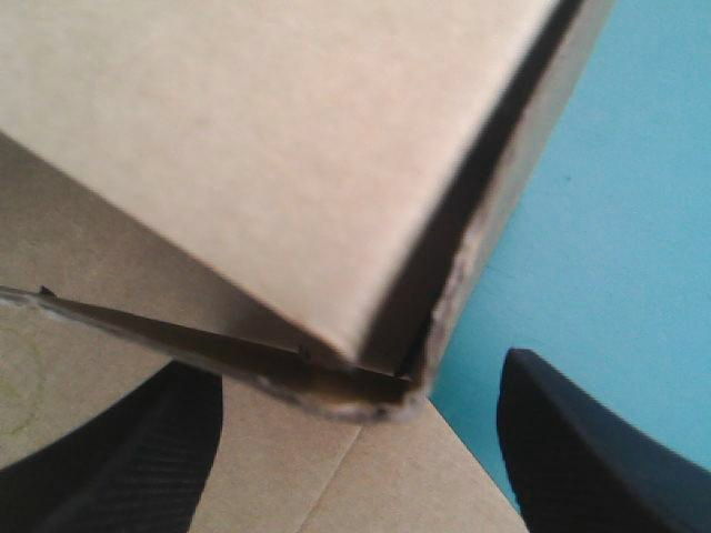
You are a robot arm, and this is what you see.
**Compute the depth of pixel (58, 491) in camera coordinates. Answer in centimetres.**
6.6 centimetres.

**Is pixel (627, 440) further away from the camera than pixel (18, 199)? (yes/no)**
No.

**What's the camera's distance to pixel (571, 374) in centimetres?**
24.0 centimetres.

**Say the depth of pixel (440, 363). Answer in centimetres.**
24.4 centimetres.

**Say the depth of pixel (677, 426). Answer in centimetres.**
23.1 centimetres.

